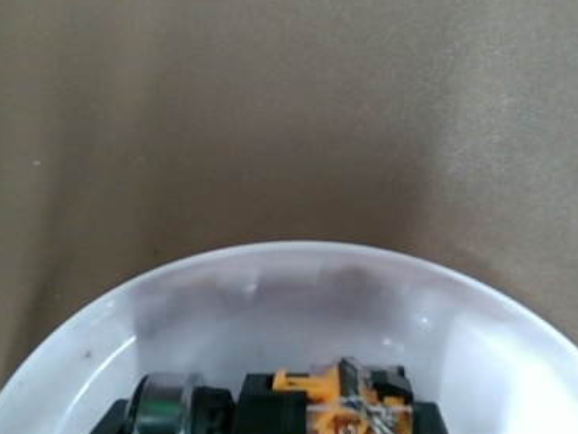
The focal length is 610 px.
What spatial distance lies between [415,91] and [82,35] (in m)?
0.087

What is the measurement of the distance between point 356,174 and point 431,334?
4.4 centimetres

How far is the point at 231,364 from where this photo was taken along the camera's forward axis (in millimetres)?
157

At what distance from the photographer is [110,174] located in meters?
0.161

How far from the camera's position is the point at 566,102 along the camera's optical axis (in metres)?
0.147

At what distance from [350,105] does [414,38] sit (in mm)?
23

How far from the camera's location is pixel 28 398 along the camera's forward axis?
0.487 feet

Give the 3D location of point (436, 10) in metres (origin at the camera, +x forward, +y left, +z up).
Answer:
(0.148, -0.037, 0.052)

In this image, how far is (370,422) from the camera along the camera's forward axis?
133 millimetres

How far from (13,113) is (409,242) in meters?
0.109

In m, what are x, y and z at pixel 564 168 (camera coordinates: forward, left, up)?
(0.148, -0.069, 0.012)

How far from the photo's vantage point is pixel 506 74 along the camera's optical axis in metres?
0.148

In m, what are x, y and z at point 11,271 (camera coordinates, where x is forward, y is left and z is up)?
(0.167, 0.075, -0.015)

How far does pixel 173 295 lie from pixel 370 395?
0.054 meters

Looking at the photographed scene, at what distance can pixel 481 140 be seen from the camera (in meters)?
0.150

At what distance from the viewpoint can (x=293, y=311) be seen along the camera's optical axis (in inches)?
6.02

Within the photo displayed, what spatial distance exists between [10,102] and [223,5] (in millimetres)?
62

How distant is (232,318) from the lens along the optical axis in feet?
0.509
